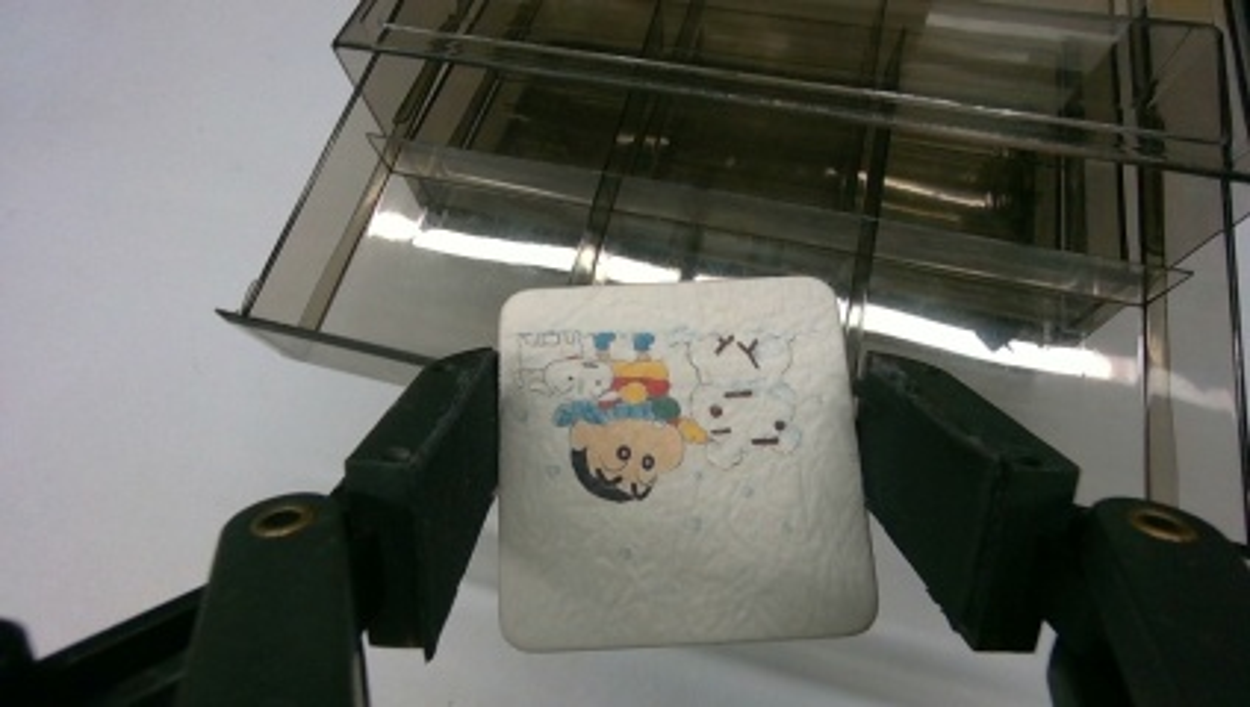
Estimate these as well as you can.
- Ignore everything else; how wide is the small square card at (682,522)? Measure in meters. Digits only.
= 0.051
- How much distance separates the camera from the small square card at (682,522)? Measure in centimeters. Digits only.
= 9.0
